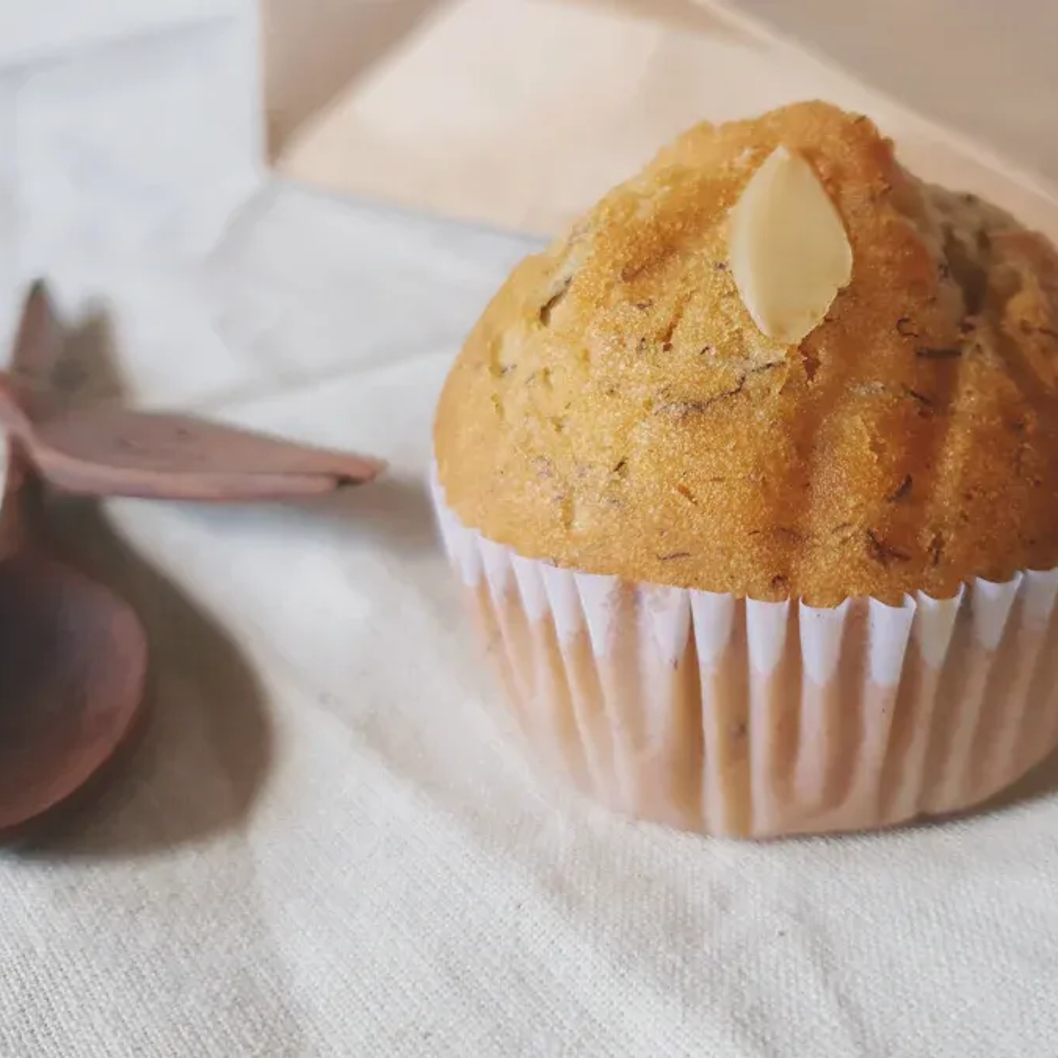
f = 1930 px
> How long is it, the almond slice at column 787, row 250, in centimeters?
1.8
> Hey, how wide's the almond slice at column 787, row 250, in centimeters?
1.1
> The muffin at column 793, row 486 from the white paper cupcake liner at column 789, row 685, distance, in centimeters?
2.0
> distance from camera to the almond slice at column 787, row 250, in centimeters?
17.3
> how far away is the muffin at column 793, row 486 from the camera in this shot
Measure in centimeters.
17.3
